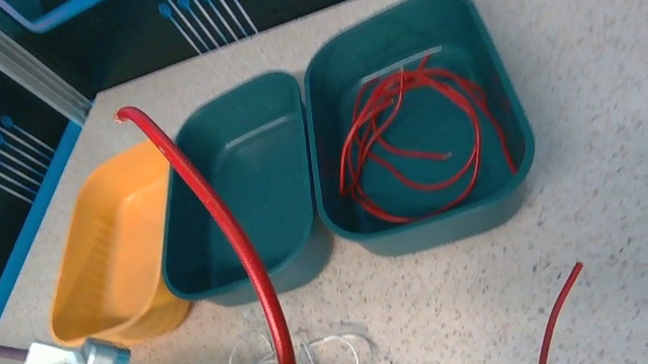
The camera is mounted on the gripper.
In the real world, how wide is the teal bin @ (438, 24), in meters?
about 0.162 m
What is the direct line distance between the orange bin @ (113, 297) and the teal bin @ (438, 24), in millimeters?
about 470 mm
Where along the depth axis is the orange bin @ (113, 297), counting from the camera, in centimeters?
about 53.9 cm
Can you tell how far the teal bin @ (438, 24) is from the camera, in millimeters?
about 426 mm
